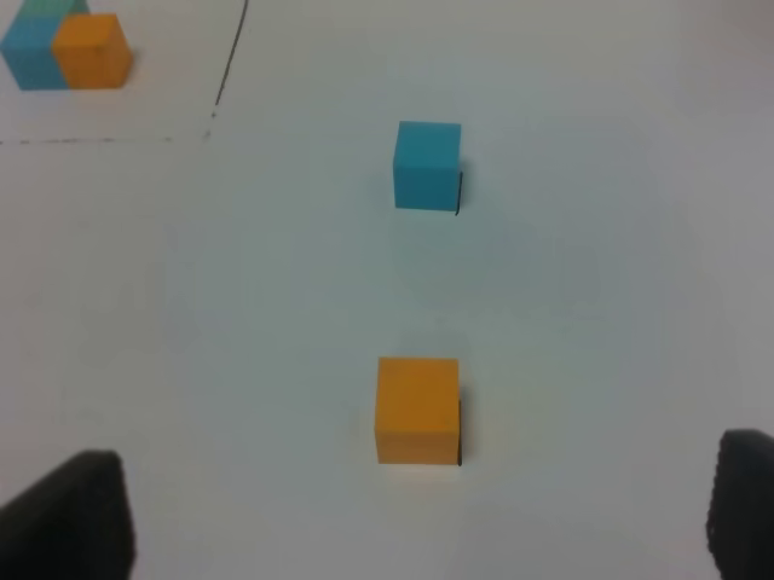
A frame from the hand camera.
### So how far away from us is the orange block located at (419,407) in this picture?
35.9 centimeters

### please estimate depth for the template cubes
55.5 centimeters

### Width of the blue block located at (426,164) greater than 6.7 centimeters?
no

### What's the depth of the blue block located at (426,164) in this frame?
46.4 centimeters

